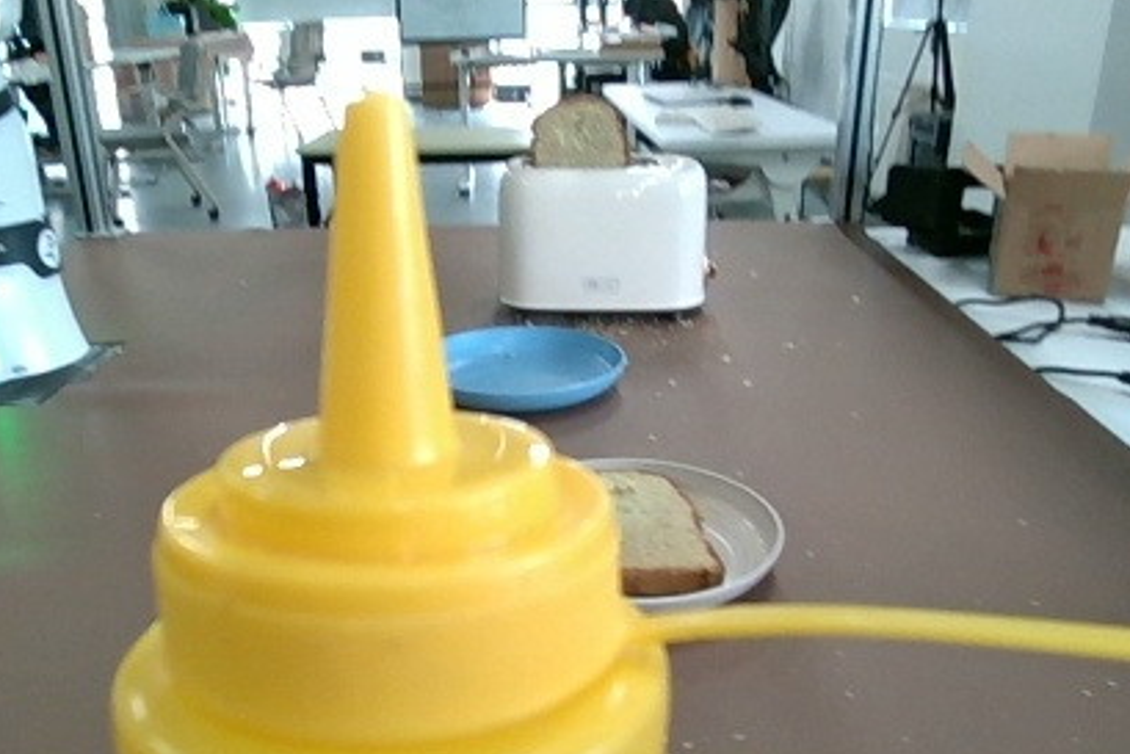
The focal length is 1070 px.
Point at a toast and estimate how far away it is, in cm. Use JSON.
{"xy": [664, 551], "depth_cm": 66.3}
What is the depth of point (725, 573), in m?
0.651
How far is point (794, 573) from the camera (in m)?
0.680
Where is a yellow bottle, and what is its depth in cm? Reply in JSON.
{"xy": [393, 689], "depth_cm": 7.7}
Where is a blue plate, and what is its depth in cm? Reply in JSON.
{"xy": [523, 371], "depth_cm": 101.6}
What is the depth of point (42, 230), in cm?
101.9
